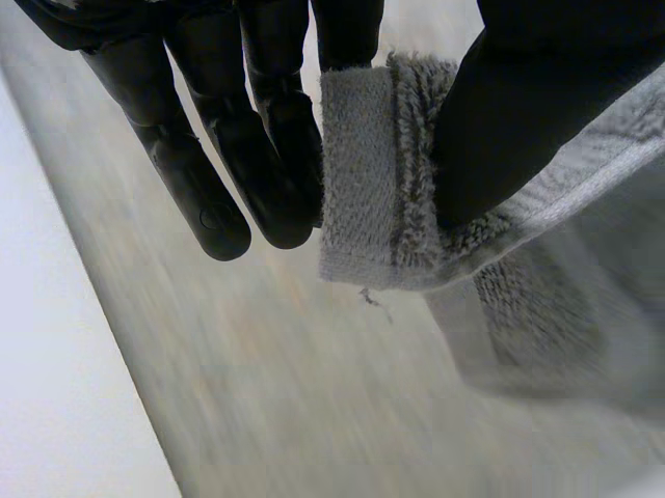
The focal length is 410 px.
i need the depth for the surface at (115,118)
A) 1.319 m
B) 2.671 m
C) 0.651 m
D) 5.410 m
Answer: C) 0.651 m
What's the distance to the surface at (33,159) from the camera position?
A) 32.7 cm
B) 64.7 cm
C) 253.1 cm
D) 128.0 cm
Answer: B) 64.7 cm
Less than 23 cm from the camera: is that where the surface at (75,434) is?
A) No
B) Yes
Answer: A) No
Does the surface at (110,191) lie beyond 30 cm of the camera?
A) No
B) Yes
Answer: B) Yes
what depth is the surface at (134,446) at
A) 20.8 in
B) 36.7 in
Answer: A) 20.8 in
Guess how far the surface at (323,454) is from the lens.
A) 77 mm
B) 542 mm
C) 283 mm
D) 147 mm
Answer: B) 542 mm
